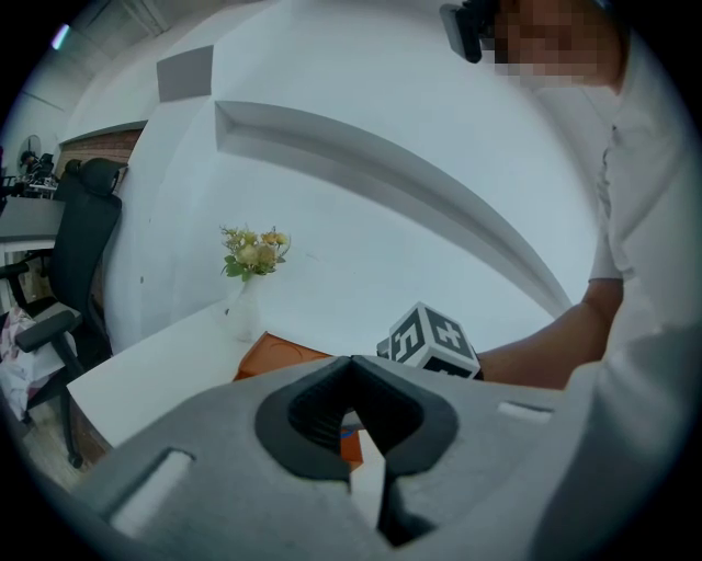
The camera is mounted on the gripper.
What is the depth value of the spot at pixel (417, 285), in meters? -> Its depth is about 0.691 m.
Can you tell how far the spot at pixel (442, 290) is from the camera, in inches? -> It's 28.0 in away.
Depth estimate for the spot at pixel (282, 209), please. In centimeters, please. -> Around 58.2 cm.
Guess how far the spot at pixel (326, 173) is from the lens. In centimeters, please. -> It's roughly 57.9 cm from the lens.
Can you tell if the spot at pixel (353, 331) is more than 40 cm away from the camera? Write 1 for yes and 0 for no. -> 1
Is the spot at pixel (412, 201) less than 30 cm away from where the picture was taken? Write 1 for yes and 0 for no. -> 0
